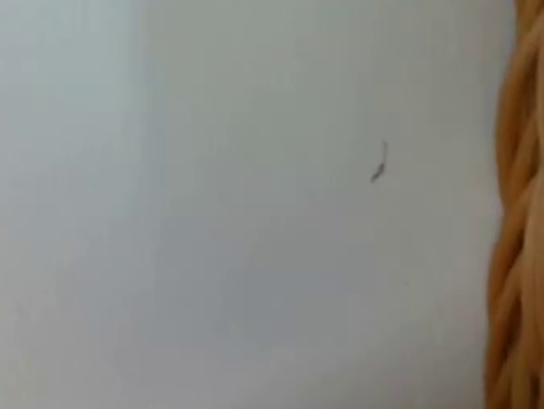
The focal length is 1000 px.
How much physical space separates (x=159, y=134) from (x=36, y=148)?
1.5cm

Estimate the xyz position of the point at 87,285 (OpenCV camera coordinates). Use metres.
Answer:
(-0.022, 0.010, 0.121)

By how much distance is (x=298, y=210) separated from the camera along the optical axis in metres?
0.132

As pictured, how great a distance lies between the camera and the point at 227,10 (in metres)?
0.122

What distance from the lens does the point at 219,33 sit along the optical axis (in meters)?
0.122

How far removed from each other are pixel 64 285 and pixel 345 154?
0.041 metres

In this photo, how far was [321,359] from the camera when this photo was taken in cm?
14.0

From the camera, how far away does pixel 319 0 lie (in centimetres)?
12.8

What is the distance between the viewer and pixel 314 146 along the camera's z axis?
13.2 centimetres

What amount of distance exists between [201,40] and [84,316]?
36 mm

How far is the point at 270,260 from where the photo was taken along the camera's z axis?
13.2 cm

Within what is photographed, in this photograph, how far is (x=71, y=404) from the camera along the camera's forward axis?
0.124 metres

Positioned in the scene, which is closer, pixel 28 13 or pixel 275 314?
pixel 28 13

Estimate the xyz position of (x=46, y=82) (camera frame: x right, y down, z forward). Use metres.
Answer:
(-0.025, -0.014, 0.113)

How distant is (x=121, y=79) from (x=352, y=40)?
0.032 metres

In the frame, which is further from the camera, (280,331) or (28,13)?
(280,331)

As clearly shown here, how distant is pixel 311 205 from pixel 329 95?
0.048ft

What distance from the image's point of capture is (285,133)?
0.129m

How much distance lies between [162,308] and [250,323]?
1.3cm

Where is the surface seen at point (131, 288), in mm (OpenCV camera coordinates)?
(-17, 10, 124)
